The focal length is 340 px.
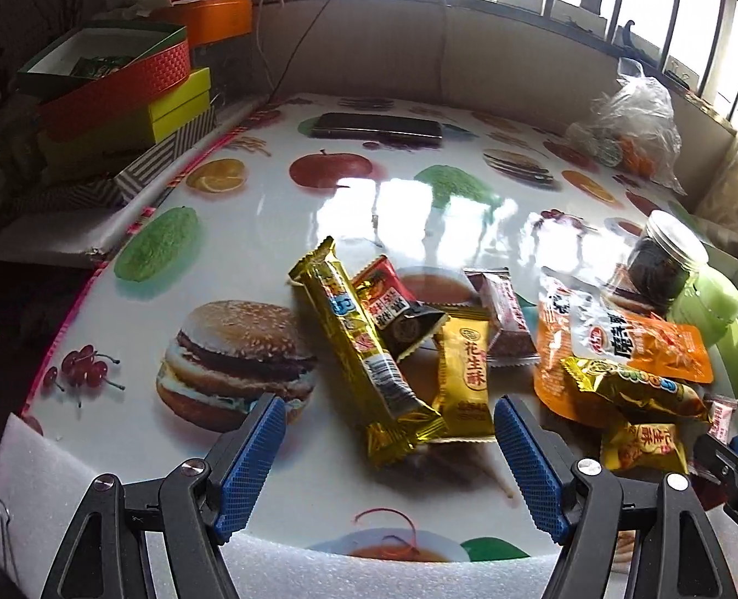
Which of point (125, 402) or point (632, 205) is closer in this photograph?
point (125, 402)

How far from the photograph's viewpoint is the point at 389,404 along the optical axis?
0.469 ft

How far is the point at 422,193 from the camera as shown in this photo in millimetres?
294

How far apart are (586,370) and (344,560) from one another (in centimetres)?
15.1

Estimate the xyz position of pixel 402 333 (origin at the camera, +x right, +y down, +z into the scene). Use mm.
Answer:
(17, 17, 170)

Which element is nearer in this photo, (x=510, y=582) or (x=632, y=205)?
(x=510, y=582)

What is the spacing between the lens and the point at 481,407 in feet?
0.472

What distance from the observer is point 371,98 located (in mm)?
513

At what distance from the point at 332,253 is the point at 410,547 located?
16.2cm

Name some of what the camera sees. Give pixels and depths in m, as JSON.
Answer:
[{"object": "table", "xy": [257, 227], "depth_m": 0.250}, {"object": "long gold bar", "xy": [359, 343], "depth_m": 0.158}]

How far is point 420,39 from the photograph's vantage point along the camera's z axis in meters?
0.461

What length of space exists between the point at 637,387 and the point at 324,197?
0.272 meters

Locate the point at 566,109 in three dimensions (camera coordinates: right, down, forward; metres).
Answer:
(0.372, -0.372, 0.492)

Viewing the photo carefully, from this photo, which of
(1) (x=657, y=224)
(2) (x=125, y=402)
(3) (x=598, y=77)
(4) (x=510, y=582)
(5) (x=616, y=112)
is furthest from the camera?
(3) (x=598, y=77)

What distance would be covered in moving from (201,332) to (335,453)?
0.352ft

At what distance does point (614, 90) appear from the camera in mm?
377

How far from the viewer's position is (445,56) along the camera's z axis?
47.7 cm

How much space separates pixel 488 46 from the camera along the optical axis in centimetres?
44.9
